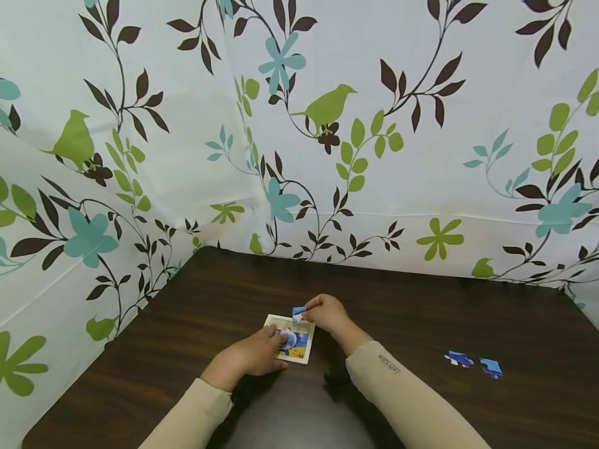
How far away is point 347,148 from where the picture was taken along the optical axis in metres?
0.550

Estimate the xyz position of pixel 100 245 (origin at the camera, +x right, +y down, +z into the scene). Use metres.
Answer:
(-0.358, 0.042, 0.499)

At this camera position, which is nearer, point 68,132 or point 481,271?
point 68,132

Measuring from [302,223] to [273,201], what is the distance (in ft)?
0.294

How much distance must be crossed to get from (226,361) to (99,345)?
30.8 centimetres

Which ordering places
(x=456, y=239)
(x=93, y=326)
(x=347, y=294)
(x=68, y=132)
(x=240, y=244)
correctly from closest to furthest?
(x=68, y=132) < (x=93, y=326) < (x=456, y=239) < (x=347, y=294) < (x=240, y=244)

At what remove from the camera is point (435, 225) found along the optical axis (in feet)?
2.125

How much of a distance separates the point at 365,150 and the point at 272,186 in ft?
0.676

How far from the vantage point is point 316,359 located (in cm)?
57.0

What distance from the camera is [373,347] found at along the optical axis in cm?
45.0

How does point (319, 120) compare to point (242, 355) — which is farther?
point (319, 120)

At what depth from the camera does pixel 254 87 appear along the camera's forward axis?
0.503 metres

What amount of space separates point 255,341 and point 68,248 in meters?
0.351

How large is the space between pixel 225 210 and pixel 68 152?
1.289ft

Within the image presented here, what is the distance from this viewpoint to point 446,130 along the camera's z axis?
520mm

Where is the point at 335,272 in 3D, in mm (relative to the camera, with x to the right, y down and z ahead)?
(103, 153, 821)

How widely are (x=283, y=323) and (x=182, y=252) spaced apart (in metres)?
0.374

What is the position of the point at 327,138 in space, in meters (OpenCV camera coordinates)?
(0.052, -0.181, 0.543)

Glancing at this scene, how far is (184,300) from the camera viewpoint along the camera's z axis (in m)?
0.702

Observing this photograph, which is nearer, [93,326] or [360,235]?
[93,326]

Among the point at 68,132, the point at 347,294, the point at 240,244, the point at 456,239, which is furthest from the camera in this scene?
the point at 240,244

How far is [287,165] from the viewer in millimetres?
581

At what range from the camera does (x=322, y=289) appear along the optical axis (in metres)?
0.760
